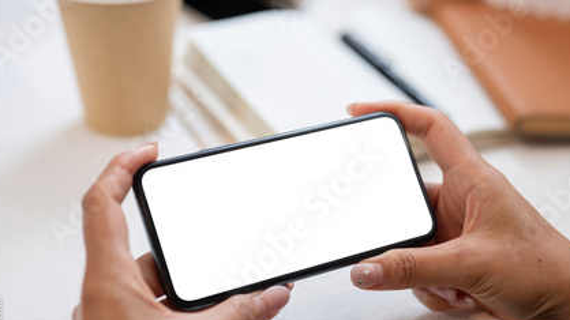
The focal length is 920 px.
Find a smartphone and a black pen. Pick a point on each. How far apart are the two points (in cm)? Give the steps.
Smartphone: pixel (281, 209), depth ≈ 48.0 cm
Black pen: pixel (385, 70), depth ≈ 64.5 cm
Difference in the image plane ≈ 12.0 cm
Depth difference = 64.5 - 48.0 = 16.5 cm
Distance = sqrt(difference in the image plane^2 + depth difference^2) = sqrt(12.0^2 + 16.5^2) = 20.4 cm
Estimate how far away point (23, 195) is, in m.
0.551
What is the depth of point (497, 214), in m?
0.497
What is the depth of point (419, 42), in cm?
70.7
